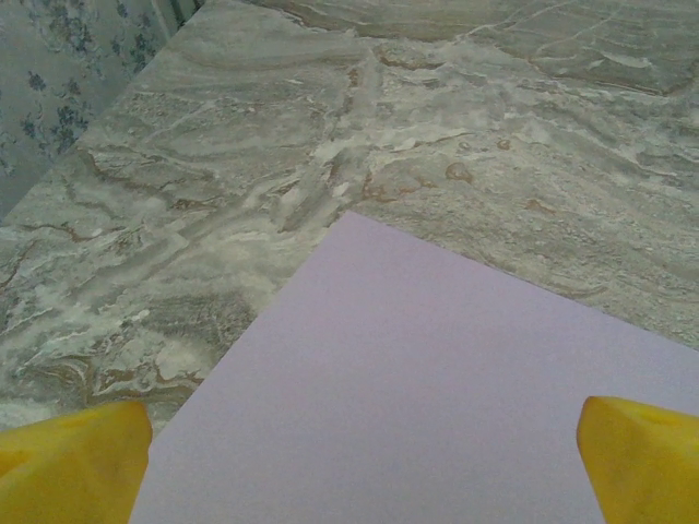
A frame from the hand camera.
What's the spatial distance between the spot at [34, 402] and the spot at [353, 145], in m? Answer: Approx. 0.190m.
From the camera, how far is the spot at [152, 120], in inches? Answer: Approx. 11.0in.
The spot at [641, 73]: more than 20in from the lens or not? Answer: No.
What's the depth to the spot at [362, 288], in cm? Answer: Approx. 18.4cm.
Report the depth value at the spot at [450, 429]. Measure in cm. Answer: Approx. 14.6cm.
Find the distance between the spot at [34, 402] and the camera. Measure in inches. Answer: Approx. 6.5in.
